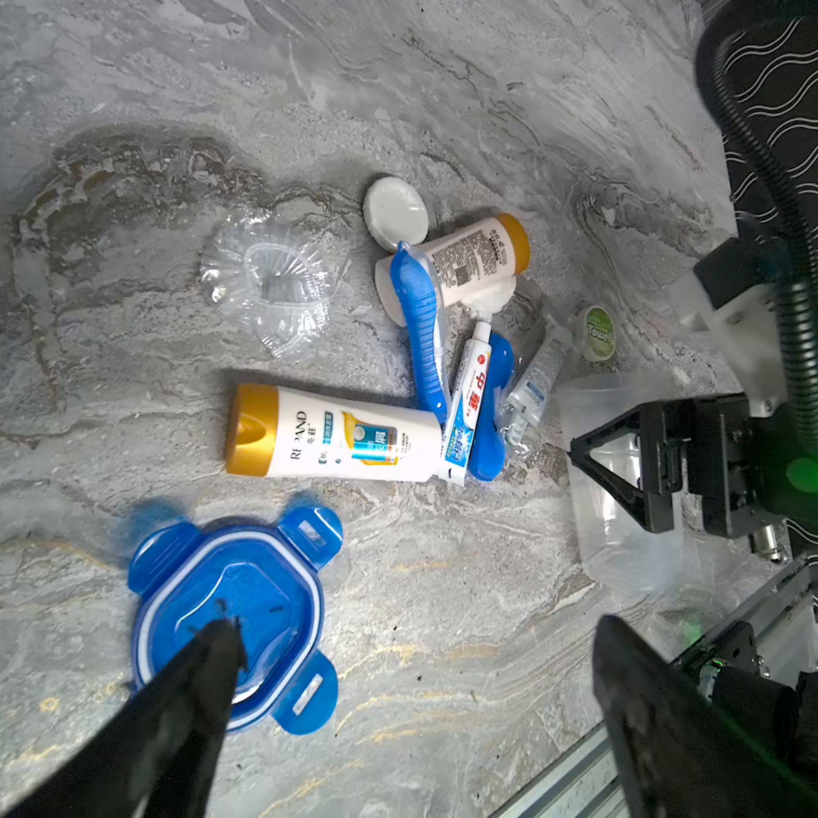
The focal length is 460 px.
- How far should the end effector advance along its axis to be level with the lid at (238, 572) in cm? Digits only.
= 10.0
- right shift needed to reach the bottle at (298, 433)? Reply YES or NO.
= NO
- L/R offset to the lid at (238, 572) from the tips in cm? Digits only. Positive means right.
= -8.8
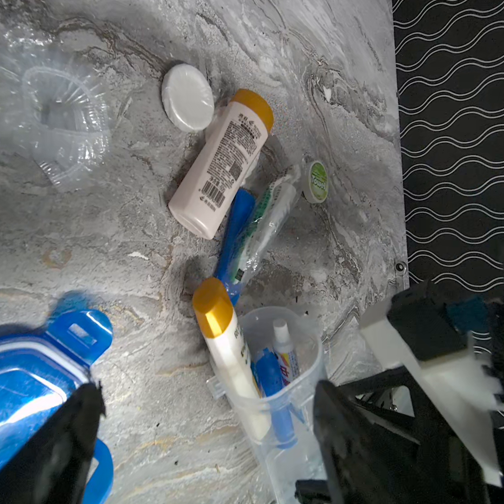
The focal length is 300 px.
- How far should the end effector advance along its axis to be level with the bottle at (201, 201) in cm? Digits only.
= 14.4
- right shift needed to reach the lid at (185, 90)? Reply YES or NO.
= NO
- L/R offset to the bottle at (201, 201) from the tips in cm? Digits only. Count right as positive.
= -0.5
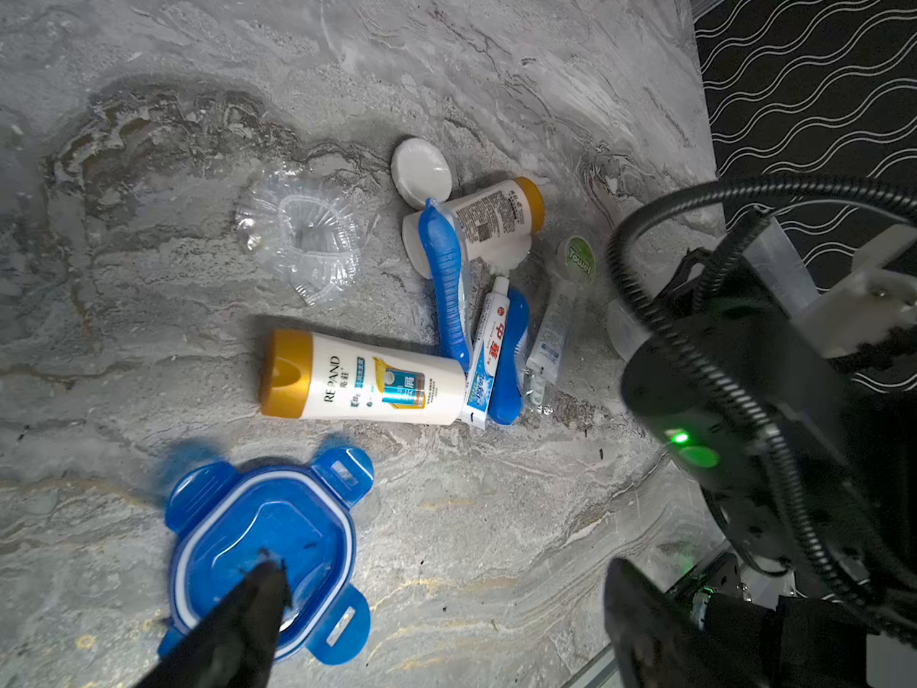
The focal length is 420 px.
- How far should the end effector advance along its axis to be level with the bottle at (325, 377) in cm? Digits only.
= 12.3
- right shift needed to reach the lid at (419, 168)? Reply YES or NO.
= NO
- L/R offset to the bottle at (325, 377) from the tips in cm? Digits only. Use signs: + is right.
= -6.2
